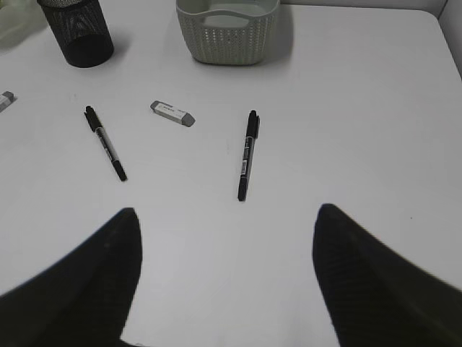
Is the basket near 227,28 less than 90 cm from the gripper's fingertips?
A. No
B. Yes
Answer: B.
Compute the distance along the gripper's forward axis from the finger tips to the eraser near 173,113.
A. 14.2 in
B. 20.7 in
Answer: A.
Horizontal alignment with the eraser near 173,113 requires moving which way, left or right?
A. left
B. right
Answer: A.
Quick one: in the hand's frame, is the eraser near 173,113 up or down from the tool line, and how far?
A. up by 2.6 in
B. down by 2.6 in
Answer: B.
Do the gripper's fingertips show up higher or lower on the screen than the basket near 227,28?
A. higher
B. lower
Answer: B.
